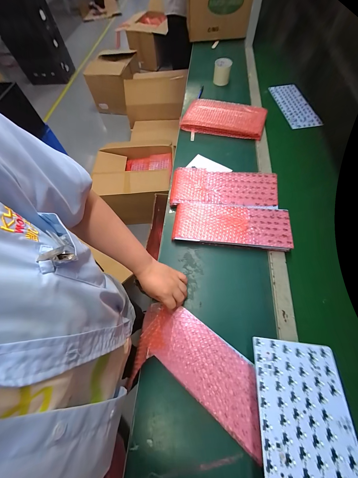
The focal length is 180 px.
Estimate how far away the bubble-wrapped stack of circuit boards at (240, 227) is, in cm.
51.9
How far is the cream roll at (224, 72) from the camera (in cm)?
88.0
